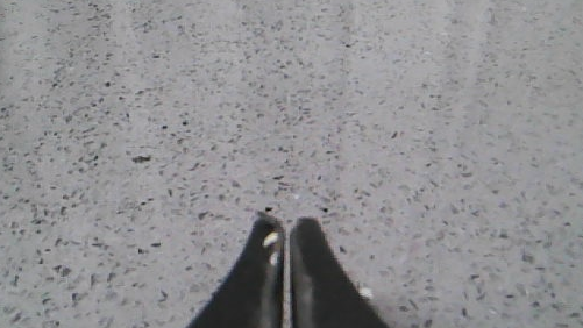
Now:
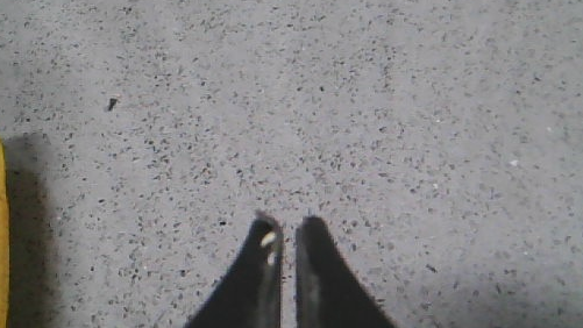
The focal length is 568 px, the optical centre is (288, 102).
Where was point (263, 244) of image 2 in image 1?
on the gripper
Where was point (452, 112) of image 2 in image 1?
[392, 4]
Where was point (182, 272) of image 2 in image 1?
[107, 85]
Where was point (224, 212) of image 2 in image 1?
[160, 50]
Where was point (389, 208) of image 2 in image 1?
[325, 55]
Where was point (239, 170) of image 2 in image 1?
[181, 26]
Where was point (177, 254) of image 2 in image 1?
[105, 73]
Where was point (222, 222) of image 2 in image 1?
[157, 56]
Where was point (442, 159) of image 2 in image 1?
[380, 30]
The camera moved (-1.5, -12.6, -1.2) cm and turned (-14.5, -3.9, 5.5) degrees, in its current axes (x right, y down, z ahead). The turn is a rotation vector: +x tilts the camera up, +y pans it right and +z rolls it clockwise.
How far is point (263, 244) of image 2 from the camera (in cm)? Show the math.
In image 1: it moves with the camera, so can't triangulate
Depth by eye ≈ 9.9 cm
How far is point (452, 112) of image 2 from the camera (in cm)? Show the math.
In image 1: (392, 4)
Lens distortion: small
Without the rotation = (392, 4) rotated by (14.5, 3.9, -5.5) degrees = (425, -170)
Parallax in y = -170 - 112 = -282 px
Pixels from centre = -170 - 102 = -272 px
Depth = (focal length * move down - pixels from centre * move ahead) / parallax = (568 * (-12.6) - (-272) * (-1.2)) / (-282) = (-7156.8 - 326.4) / (-282) = -7483.2 / (-282) = 26.5 cm
